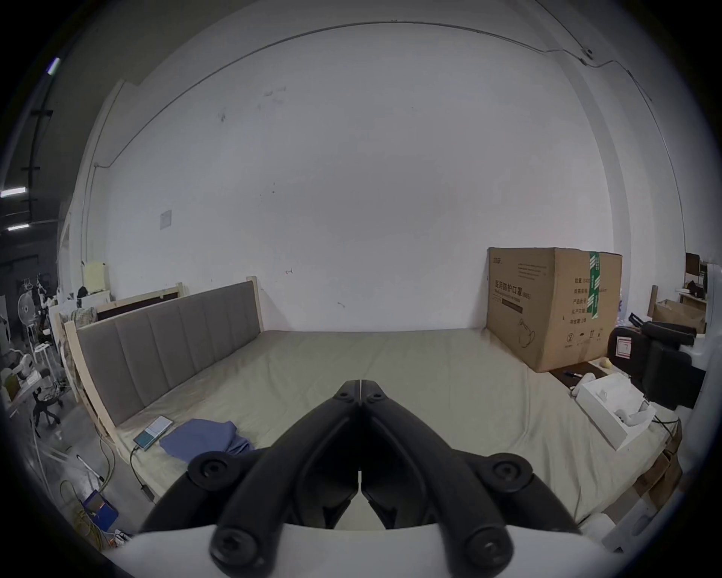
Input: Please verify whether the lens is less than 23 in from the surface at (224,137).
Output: No
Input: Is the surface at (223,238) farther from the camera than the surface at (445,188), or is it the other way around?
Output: The surface at (223,238)
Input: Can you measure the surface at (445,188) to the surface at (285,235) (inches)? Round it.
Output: 41 in
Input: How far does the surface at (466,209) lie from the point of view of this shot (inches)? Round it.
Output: 45 in
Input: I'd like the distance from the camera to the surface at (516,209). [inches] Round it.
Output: 43 in
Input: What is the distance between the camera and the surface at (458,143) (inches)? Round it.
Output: 42 in
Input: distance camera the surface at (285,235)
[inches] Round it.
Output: 51 in
